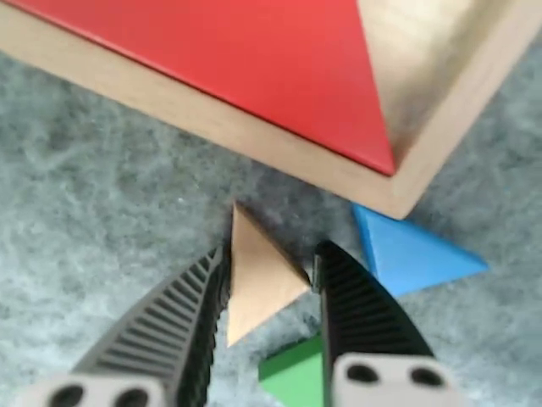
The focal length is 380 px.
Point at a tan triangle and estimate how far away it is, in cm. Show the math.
Position in the image: (258, 283)
Opposite edges: (231, 275), (306, 278)
Size in the image = √((306 − 231)² + (278 − 275)²) = 75 px
Physical size ≈ 2.3 cm
Distance from the camera = focal length × physical size ÷ size in the image = 380 × 2.3 ÷ 75 = 11.7 cm
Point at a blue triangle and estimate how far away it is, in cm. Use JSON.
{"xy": [410, 253], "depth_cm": 11.2}
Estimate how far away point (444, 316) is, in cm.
13.9
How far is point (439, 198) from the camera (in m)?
0.12
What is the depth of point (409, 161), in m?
0.10
